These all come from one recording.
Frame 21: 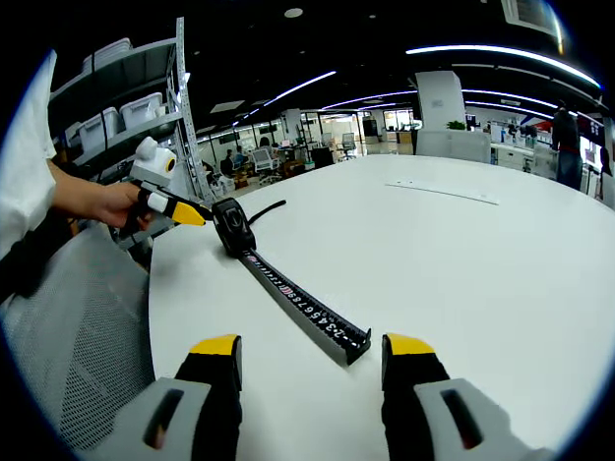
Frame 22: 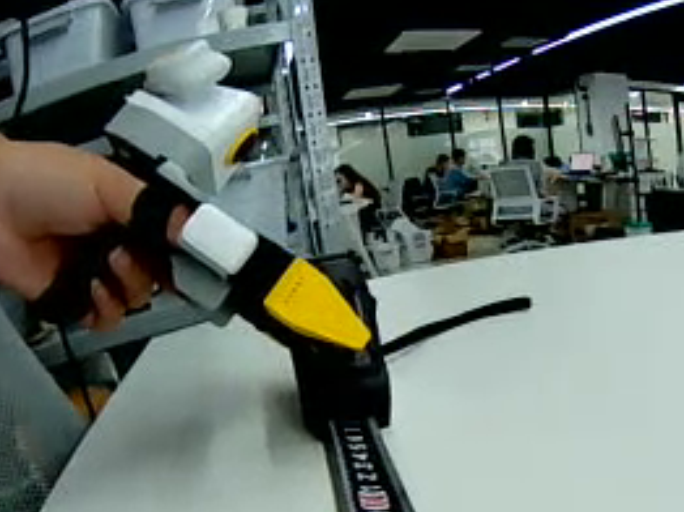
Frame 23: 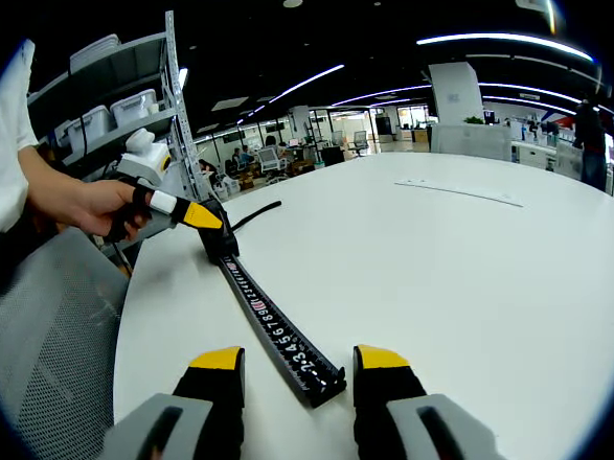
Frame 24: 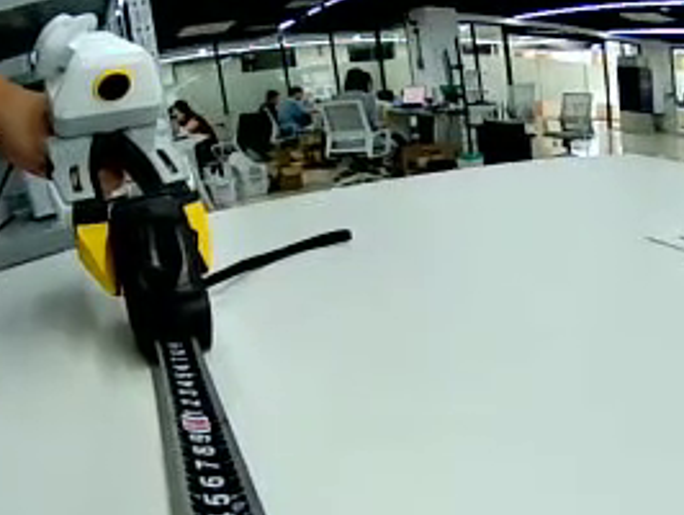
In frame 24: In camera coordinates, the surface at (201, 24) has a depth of 5.72 meters.
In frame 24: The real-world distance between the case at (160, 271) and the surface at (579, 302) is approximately 0.24 meters.
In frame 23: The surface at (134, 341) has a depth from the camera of 0.16 meters.
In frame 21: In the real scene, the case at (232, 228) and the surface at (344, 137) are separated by 5.80 meters, point to point.
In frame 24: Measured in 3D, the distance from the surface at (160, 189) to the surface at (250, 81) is 5.99 meters.
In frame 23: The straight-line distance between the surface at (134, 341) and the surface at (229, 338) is 0.13 meters.
